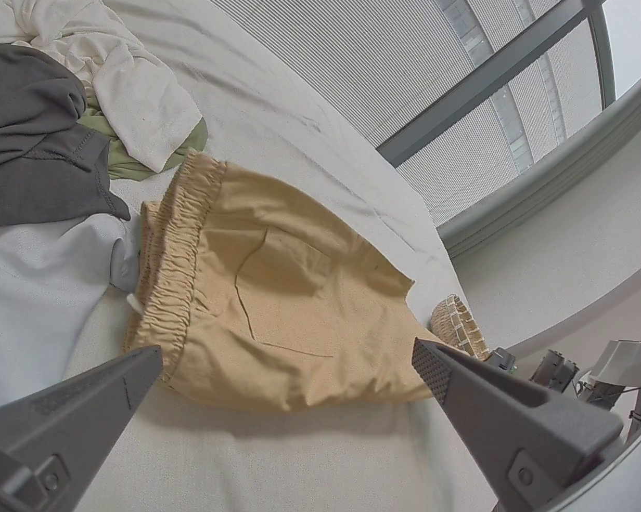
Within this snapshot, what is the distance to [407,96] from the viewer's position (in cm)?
122.9

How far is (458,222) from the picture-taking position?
5.653 ft

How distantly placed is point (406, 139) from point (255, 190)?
4.537ft

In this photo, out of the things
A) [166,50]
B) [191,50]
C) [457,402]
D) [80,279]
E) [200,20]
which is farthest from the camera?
[200,20]

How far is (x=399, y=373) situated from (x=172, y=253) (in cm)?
25.1

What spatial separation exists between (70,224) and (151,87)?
19.4 cm

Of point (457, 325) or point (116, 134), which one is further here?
point (457, 325)

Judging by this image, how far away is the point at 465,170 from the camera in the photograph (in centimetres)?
151.9

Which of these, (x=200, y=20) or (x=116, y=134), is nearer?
(x=116, y=134)

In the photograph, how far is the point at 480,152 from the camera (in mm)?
1427

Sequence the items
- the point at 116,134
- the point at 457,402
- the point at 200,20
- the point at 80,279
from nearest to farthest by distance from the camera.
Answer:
the point at 457,402
the point at 80,279
the point at 116,134
the point at 200,20

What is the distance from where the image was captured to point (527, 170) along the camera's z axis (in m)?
1.473

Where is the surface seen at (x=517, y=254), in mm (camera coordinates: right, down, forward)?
(1414, 35, 1730)

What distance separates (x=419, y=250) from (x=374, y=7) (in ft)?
3.394

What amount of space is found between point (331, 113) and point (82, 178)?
3.245ft

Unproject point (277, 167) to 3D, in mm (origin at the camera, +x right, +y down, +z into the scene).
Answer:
(-70, -145, 418)

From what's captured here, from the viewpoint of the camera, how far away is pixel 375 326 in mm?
309

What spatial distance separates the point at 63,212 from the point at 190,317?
11.3 cm

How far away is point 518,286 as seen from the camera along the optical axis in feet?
5.510

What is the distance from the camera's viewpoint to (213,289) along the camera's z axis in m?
0.184

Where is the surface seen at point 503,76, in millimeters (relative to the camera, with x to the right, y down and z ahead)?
(950, -842, 1028)

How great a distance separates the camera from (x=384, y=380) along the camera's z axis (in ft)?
0.855
